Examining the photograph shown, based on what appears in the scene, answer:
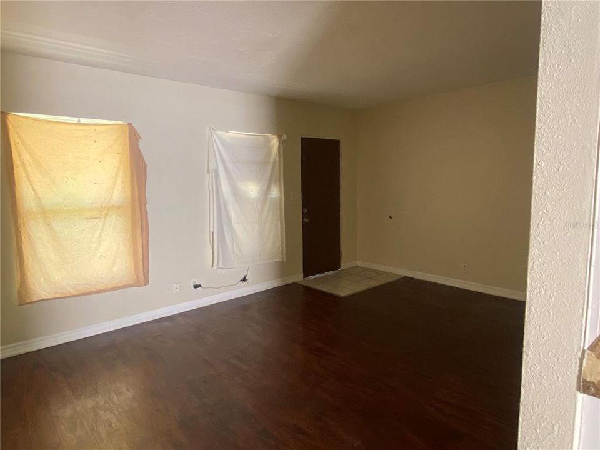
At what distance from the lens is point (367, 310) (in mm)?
3932

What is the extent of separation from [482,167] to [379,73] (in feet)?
5.95

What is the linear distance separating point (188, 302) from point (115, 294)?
777 mm

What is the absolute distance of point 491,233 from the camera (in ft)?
14.2

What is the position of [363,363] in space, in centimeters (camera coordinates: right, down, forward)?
(50, 108, 280)

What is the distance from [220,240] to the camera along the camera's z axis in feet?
13.7

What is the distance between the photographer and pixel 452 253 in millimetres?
4719

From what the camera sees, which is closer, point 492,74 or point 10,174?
point 10,174

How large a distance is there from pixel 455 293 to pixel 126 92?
4.31m

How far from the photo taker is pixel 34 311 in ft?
10.1

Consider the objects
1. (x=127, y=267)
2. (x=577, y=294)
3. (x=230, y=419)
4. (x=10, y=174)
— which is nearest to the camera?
(x=577, y=294)

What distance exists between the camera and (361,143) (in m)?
5.69

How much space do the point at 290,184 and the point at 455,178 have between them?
215 cm

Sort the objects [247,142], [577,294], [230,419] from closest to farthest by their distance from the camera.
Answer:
[577,294] < [230,419] < [247,142]

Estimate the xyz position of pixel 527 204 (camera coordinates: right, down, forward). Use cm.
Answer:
(252, -23, 396)

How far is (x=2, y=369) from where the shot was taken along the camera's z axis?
279 centimetres

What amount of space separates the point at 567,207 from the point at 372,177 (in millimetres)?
4958

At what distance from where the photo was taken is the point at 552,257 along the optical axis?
0.75 metres

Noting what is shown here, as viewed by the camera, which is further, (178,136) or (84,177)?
(178,136)

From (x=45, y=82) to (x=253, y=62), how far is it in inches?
68.9

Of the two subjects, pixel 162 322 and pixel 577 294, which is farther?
pixel 162 322

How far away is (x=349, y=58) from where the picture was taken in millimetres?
3088

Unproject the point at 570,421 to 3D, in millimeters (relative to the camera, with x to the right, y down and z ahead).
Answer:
(571, 415, 756)
